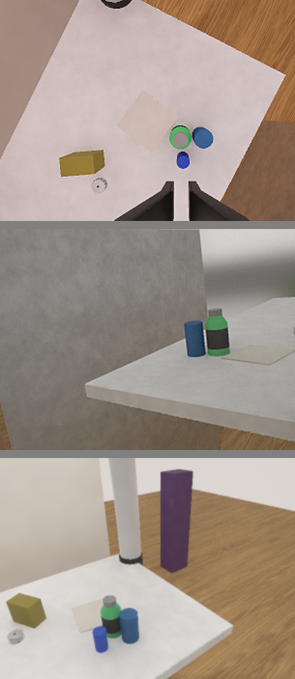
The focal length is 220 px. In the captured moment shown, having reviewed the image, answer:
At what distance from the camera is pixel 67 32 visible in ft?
1.879

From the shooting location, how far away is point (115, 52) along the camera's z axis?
1.819ft

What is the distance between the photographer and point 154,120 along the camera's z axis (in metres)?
0.536

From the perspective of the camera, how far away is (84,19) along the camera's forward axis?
566 millimetres

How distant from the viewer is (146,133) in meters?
0.538

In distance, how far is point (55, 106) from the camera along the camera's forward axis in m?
0.577

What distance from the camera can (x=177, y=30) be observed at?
0.531m

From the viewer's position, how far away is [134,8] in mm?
548

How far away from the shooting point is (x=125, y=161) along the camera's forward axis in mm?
549
